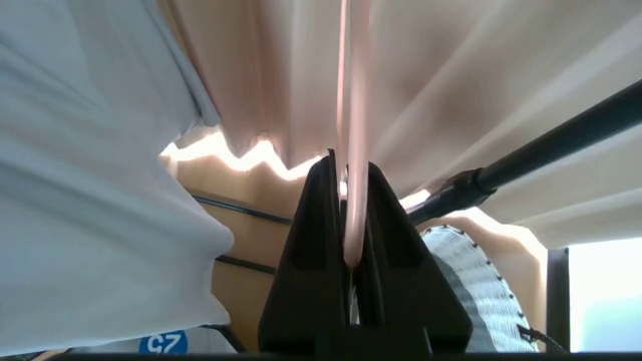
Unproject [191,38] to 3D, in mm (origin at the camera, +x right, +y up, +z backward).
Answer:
(-188, 206, -466)

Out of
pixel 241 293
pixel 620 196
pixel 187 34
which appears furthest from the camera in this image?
pixel 241 293

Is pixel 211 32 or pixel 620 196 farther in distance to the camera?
pixel 620 196

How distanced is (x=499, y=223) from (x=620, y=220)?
1.133ft

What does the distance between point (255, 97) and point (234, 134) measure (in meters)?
0.174

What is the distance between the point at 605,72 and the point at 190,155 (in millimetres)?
1000

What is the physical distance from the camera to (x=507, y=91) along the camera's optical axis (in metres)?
0.510

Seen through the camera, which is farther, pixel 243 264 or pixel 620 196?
pixel 243 264

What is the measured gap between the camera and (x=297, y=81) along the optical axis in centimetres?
57.6

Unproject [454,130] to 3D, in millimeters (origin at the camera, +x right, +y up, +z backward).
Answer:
(269, 103, -658)

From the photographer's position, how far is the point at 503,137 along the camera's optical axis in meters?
0.640

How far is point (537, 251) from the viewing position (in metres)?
1.133

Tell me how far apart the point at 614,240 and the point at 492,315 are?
49.2 centimetres

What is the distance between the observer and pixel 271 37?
1.612 ft

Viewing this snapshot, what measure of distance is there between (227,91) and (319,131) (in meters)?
0.231

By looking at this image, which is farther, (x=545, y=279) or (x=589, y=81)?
(x=545, y=279)

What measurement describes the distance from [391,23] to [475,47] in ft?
0.391

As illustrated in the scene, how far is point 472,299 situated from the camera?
74.8 cm

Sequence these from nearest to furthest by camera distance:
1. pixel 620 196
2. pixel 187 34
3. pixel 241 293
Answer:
pixel 187 34, pixel 620 196, pixel 241 293

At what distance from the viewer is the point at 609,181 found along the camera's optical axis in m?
0.709

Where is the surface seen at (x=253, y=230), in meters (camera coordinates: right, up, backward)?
(-0.212, -0.151, -1.020)

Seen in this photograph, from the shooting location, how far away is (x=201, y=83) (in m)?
0.561

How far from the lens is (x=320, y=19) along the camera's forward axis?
43.5cm
